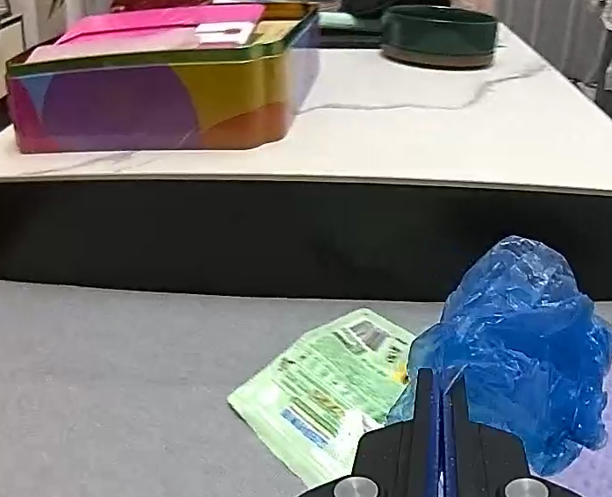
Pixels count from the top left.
[INFO] the crumpled blue plastic bag at (522, 354)/the spot at pixel (249, 112) closer to camera: The crumpled blue plastic bag at (522, 354)
[INFO] lens-to-spot at pixel (278, 225) distance: 37.5 cm
[INFO] the grey padded counter at (47, 424) camera range: 31.1 cm
[INFO] nearest pick (the spot at pixel (14, 105), the spot at pixel (111, 14)): The spot at pixel (14, 105)
